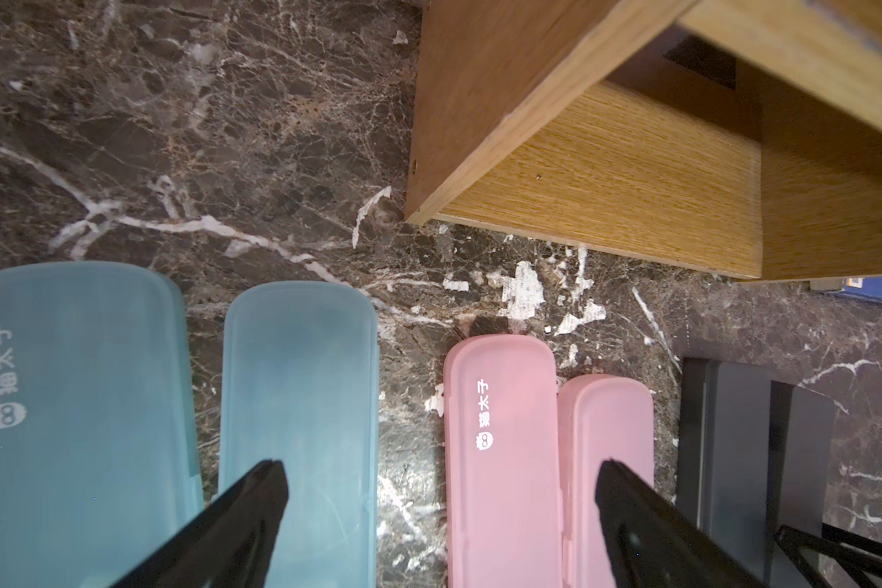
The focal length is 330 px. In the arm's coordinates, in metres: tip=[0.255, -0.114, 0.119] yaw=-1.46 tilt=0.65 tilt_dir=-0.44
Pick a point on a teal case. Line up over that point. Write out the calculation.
Teal case: at (300, 347)
Spot straight below the gripper: (376, 400)
Gap right in the picture ≈ -0.039 m
Gap up in the picture ≈ 0.028 m
Picture right, in the arm's axes = (cos(yaw), sin(yaw)) = (cos(-1.46), sin(-1.46)) = (0.111, -0.994)
Picture up, in the arm's axes = (-sin(yaw), cos(yaw)) = (0.994, 0.111)
Move = gap right × picture right + gap up × picture up = -0.039 × (0.111, -0.994) + 0.028 × (0.994, 0.111) = (0.024, 0.042) m
New position = tip + move = (0.255, -0.114) + (0.024, 0.042) = (0.279, -0.072) m
Length of the move = √(0.024² + 0.042²) = 0.048 m
Lined up before moving (within 0.02 m)? 0.048 ≥ 0.02, so no
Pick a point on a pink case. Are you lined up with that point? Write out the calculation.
Pink case: at (498, 370)
Spot straight below the gripper: (376, 400)
Gap right in the picture ≈ 0.074 m
Gap up in the picture ≈ 0.012 m
Picture right, in the arm's axes = (cos(yaw), sin(yaw)) = (cos(-1.46), sin(-1.46)) = (0.111, -0.994)
Picture up, in the arm's axes = (-sin(yaw), cos(yaw)) = (0.994, 0.111)
Move = gap right × picture right + gap up × picture up = 0.074 × (0.111, -0.994) + 0.012 × (0.994, 0.111) = (0.020, -0.072) m
New position = tip + move = (0.255, -0.114) + (0.020, -0.072) = (0.275, -0.186) m
Length of the move = √(0.020² + (-0.072)²) = 0.075 m
Lined up (within 0.02 m)? 0.075 ≥ 0.02, so no
